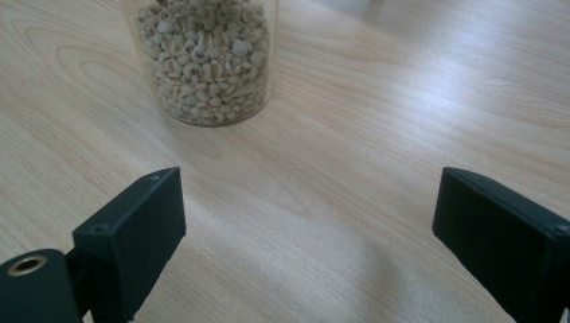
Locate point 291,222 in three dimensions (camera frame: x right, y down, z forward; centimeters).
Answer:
(0.3, 2.6, 12.4)

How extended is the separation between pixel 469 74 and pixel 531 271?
0.170 metres

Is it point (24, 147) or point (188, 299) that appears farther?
point (24, 147)

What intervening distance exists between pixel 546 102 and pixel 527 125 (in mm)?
31

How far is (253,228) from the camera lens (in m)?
0.121

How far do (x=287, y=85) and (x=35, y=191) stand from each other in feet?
0.433

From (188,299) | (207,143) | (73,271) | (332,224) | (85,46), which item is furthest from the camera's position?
(85,46)

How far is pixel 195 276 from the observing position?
108 millimetres

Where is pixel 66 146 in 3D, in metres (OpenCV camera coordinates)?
(-0.104, -0.007, 0.138)

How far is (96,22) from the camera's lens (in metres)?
0.194

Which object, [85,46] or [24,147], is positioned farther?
[85,46]

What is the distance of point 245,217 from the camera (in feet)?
0.405

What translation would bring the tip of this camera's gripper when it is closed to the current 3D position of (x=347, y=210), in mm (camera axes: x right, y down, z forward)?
(19, 15, 16)

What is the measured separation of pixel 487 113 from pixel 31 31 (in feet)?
0.938

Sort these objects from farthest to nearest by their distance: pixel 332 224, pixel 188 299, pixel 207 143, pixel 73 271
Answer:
pixel 207 143 > pixel 332 224 > pixel 188 299 > pixel 73 271

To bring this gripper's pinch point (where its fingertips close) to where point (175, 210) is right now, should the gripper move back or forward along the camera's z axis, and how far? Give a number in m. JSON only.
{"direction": "back", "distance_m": 0.027}

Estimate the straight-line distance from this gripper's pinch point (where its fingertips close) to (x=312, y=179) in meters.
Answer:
0.025

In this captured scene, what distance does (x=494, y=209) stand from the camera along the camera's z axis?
0.071 m

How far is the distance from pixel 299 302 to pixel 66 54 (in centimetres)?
19.3

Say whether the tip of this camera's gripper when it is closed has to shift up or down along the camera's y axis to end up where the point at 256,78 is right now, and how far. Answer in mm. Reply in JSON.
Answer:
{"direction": "up", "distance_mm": 47}

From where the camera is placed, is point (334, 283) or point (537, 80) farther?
point (537, 80)

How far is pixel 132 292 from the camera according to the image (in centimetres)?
6.3

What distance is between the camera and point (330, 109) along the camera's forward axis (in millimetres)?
165

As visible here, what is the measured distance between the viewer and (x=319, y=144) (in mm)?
150

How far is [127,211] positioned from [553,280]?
0.090m

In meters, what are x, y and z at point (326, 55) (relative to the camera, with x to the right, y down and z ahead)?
(0.027, -0.070, 0.193)

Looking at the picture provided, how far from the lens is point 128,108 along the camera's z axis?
15.5 centimetres
